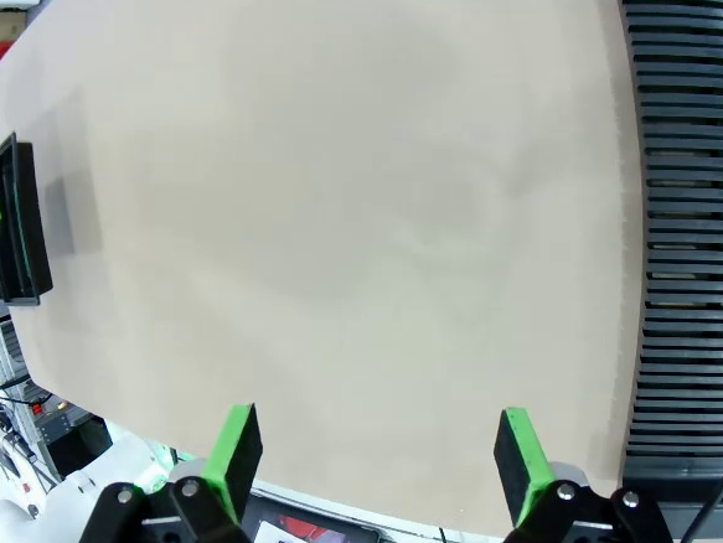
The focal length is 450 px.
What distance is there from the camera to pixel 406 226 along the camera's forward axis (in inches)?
10.88

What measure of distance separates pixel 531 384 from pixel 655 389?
0.082 m

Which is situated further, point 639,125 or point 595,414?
point 595,414

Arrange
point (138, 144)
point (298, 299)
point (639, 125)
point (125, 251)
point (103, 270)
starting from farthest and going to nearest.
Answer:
point (103, 270)
point (125, 251)
point (138, 144)
point (298, 299)
point (639, 125)

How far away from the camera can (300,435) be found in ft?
1.203

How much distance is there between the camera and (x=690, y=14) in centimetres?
15.1

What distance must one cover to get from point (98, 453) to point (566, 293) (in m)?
2.654

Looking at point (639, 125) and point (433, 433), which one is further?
point (433, 433)

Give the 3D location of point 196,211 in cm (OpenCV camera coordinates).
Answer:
(-13.9, -5.2, 35.5)

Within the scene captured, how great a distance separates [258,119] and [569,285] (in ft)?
0.782

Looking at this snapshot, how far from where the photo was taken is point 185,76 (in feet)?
1.072

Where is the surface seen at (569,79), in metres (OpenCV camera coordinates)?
(0.113, -0.106, 0.209)

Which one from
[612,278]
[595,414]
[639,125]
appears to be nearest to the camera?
[639,125]

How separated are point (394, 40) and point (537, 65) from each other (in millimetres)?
87

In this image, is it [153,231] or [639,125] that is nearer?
[639,125]

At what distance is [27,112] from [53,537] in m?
0.665

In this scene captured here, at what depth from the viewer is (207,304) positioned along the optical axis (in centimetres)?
37.7

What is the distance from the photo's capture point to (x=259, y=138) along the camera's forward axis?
1.013 ft

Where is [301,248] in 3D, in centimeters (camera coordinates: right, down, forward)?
(-4.3, -1.7, 31.5)

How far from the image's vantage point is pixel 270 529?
59.5cm

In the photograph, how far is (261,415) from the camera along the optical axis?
38.3 cm

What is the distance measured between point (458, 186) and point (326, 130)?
9.5 cm

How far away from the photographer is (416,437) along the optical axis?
313 millimetres
